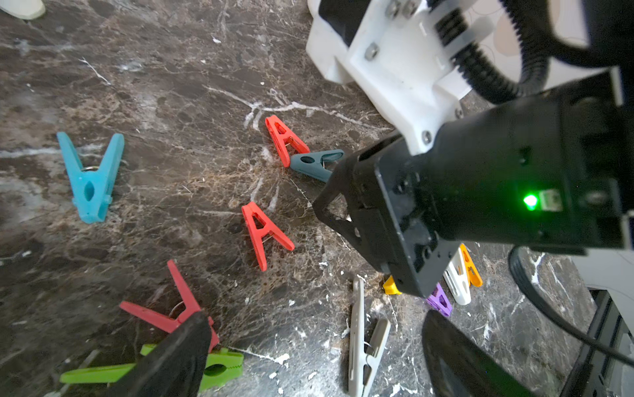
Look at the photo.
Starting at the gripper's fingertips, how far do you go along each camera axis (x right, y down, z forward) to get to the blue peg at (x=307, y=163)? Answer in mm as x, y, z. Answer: (-7, -80, 116)
